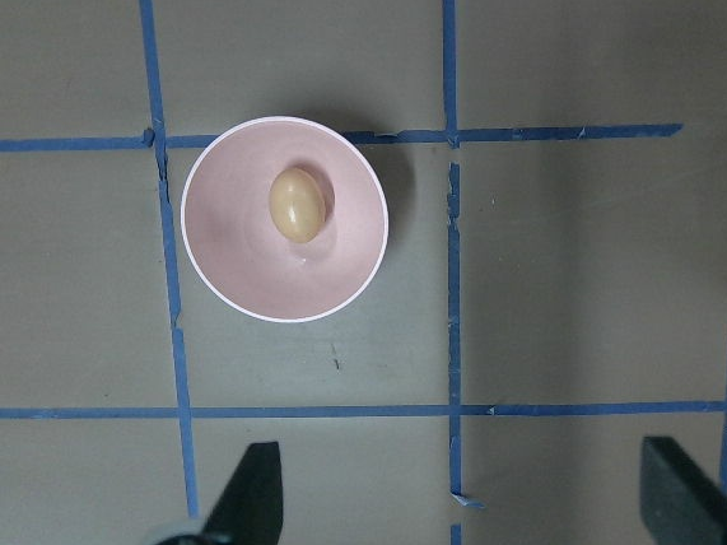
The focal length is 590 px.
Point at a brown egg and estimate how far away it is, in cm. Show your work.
Location: (297, 204)
Endpoints: (280, 173), (312, 238)
Size in pixels = √((312 − 280)² + (238 − 173)²) = 72 px
Physical size ≈ 5.6 cm
Depth = focal length × physical size / size in pixels = 590 × 5.6 / 72 = 45.9 cm
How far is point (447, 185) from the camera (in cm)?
48.5
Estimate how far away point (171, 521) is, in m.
0.545
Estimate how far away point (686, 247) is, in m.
0.488
